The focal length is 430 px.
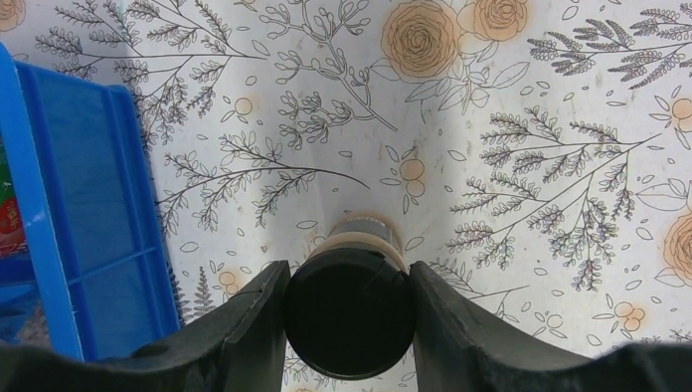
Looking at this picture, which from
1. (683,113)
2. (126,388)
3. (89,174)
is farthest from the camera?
(683,113)

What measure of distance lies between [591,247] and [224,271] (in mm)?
198

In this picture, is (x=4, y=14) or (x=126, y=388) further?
(x=4, y=14)

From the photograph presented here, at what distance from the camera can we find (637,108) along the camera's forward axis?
216mm

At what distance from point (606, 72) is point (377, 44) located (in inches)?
4.57

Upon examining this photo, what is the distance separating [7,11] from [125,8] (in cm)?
6.4

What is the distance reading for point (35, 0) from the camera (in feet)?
0.755

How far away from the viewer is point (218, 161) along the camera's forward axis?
232 mm

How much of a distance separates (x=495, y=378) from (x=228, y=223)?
0.643 ft

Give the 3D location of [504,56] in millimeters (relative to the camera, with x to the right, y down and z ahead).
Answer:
(80, -70, 218)

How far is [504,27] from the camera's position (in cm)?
21.6

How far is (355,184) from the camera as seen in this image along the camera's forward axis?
0.748 ft

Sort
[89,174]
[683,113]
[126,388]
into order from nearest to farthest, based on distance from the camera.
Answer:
1. [126,388]
2. [89,174]
3. [683,113]

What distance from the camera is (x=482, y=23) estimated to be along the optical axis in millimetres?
217

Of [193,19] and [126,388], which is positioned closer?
[126,388]

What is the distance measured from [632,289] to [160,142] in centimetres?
26.4

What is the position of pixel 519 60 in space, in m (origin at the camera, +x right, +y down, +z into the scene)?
(0.087, -0.068, 0.217)

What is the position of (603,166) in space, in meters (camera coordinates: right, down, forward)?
(0.132, -0.015, 0.219)

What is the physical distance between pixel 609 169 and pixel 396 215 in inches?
4.42

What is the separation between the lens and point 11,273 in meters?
0.185

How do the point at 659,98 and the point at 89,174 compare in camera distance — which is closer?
the point at 89,174

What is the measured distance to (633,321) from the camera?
0.225 m

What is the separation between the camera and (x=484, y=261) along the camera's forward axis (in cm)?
22.7
